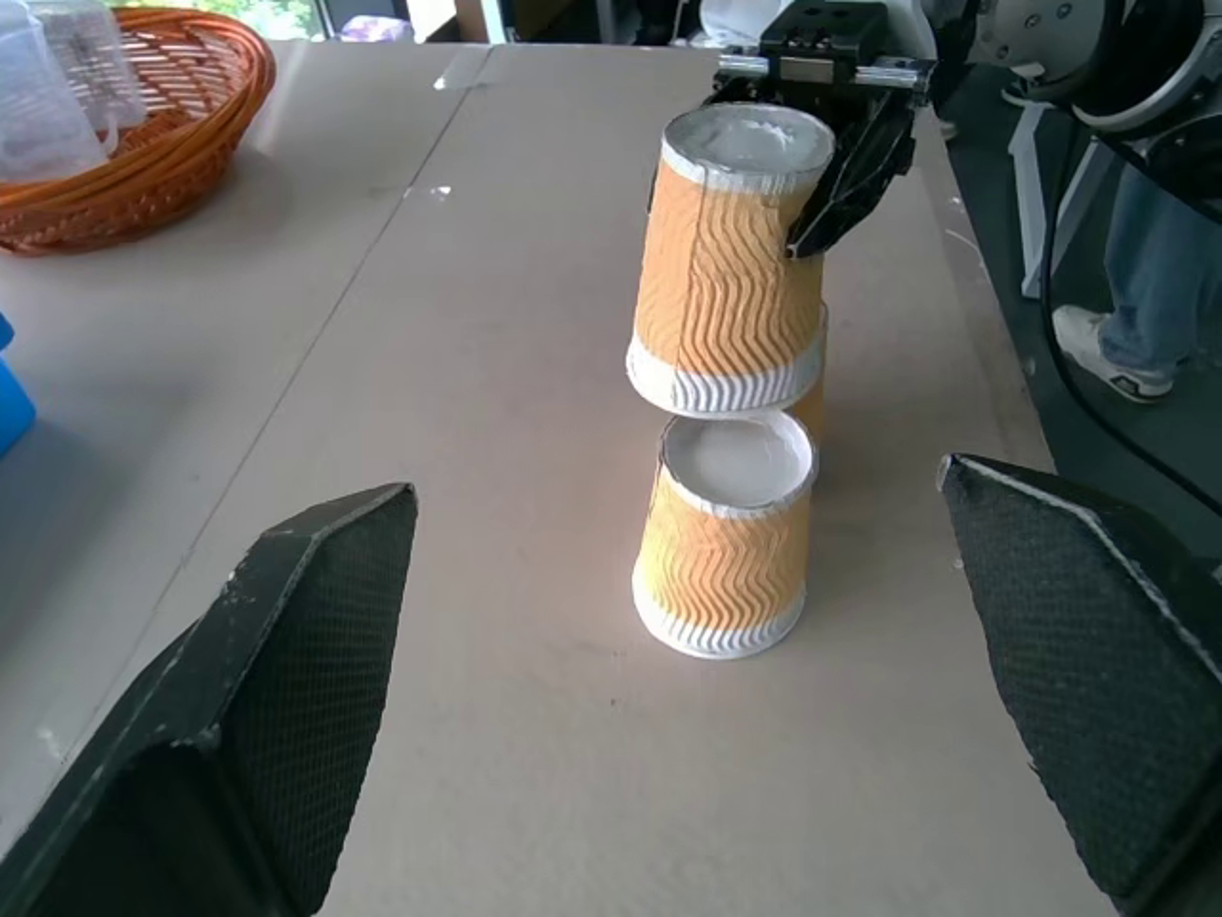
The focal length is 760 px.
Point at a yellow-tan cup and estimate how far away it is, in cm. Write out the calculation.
Position in the image: (718, 577)
Endpoints: (646, 527), (806, 539)
Span in the image = √((806 - 646)² + (539 - 527)²) = 160 px
True span ≈ 5.8 cm
Distance = focal length · true span / span in the image = 760 · 5.8 / 160 = 27.6 cm
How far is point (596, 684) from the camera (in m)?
0.286
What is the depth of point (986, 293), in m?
0.443
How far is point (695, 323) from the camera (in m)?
0.234
